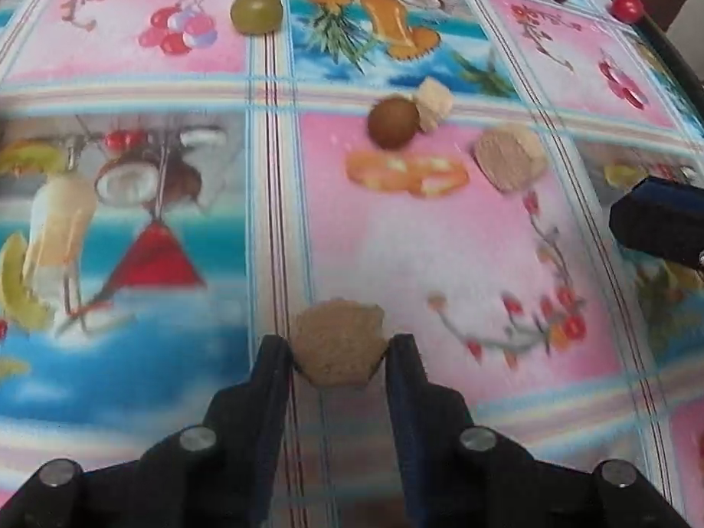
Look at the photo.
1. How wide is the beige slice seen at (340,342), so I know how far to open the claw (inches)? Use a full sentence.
Edge to edge, the beige slice seen at (340,342) spans 0.9 inches.
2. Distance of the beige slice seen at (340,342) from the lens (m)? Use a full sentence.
The z-distance from the camera to the beige slice seen at (340,342) is 0.111 meters.
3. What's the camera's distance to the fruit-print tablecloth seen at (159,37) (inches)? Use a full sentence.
The fruit-print tablecloth seen at (159,37) lies at roughly 8.2 inches from the camera.
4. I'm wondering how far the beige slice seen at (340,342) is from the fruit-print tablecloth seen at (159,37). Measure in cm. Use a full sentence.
The straight-line distance between the fruit-print tablecloth seen at (159,37) and the beige slice seen at (340,342) is 17.9 centimeters.
